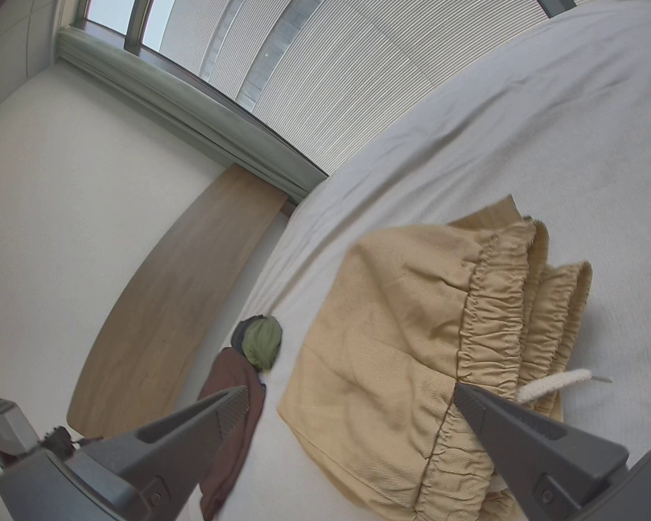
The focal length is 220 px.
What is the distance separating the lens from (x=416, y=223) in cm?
26.6

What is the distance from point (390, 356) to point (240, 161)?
1343 millimetres

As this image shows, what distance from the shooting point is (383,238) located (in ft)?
0.65

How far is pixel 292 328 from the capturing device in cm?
40.1

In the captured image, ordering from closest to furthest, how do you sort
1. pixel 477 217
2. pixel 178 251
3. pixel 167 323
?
pixel 477 217 < pixel 167 323 < pixel 178 251

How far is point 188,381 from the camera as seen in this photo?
0.74 metres

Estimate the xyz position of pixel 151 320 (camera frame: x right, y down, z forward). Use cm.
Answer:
(-70.0, 22.0, 74.4)

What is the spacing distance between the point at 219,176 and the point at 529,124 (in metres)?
1.41

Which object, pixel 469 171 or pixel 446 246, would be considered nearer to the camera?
pixel 446 246

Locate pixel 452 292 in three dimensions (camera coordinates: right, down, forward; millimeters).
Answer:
(63, 15, 99)

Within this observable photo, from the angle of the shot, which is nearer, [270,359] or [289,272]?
[270,359]

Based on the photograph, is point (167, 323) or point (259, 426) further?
point (167, 323)

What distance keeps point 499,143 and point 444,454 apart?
1.055 ft

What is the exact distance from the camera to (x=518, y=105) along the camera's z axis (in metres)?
0.21

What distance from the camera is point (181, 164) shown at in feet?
3.67

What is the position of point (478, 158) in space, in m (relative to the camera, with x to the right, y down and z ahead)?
(0.191, -0.135, 0.231)

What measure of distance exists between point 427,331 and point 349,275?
134 mm

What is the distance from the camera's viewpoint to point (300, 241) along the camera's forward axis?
0.74m

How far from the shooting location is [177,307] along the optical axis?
81.9 cm

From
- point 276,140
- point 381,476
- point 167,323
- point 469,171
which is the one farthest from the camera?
point 276,140

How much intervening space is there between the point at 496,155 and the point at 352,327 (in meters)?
0.26

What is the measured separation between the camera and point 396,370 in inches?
4.23

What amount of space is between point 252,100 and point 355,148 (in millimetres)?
610
